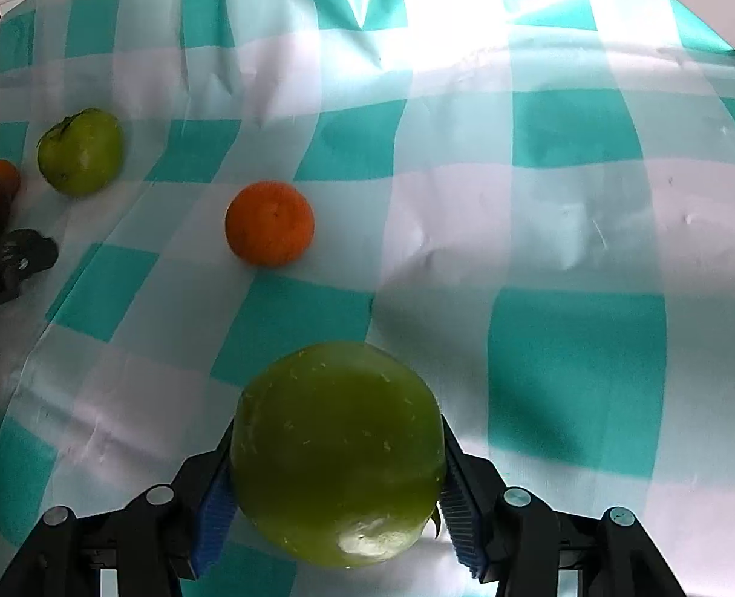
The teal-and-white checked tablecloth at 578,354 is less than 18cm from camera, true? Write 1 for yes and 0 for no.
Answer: 1
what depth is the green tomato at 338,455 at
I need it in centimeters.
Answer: 7.2
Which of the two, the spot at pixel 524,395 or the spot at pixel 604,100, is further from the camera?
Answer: spot at pixel 604,100
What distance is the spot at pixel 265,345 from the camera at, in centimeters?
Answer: 14.5
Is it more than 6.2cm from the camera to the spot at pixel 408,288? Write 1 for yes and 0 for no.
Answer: 1
